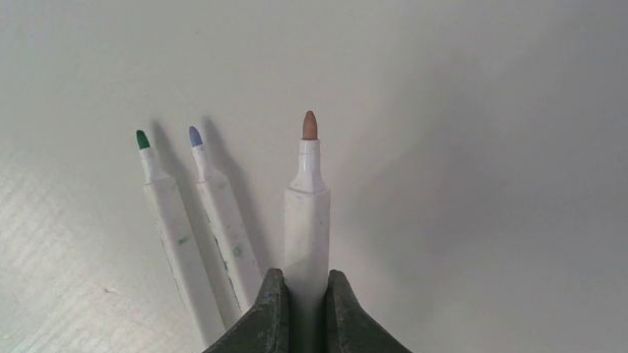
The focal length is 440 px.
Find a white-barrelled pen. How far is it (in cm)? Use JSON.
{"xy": [214, 186], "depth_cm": 16.9}
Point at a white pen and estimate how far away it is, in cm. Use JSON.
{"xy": [307, 192], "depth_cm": 11.6}
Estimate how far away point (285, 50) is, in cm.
16.0
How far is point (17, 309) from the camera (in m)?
0.19
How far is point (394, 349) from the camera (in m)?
0.08
